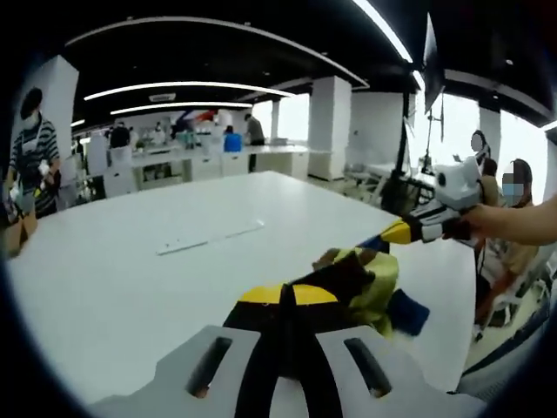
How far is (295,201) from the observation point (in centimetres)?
70.6

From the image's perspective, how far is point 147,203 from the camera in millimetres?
592

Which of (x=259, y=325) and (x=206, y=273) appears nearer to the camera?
(x=259, y=325)

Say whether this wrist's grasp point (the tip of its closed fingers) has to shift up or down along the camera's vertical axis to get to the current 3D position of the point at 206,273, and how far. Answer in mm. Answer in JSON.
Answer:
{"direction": "down", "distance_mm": 78}

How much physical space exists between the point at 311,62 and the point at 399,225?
4034 mm

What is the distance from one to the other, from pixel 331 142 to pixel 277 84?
97.32 inches

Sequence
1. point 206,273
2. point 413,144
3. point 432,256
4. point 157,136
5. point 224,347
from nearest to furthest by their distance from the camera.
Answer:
point 224,347 → point 206,273 → point 432,256 → point 413,144 → point 157,136

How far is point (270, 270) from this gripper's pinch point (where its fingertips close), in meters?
0.23

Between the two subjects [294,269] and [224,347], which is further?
[294,269]

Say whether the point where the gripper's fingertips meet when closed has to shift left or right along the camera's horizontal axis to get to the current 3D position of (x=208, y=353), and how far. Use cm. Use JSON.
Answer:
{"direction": "left", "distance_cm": 2.6}

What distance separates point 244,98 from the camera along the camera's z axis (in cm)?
544.9

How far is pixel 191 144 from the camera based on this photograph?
486.2 centimetres

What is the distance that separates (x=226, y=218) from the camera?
53.7cm

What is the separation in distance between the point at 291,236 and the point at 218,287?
23.3 centimetres

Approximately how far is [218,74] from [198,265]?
15.521 ft

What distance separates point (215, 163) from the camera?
217.8cm

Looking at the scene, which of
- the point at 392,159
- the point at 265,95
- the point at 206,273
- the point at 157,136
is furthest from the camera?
the point at 265,95

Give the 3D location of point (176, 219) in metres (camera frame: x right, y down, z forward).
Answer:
(-0.340, 0.041, 0.497)

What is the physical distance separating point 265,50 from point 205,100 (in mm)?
3395

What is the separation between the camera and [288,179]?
1010 millimetres

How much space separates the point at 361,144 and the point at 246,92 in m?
3.98

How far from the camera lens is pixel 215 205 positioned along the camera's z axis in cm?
62.2

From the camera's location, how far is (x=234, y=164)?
2.34m

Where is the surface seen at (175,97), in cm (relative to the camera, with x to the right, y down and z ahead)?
(-339.2, -333.1, 415.3)

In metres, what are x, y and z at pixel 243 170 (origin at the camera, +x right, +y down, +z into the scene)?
(-0.590, -0.492, 2.443)

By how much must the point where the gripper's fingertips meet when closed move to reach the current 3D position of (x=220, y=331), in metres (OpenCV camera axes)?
(-0.025, 0.001, -0.064)
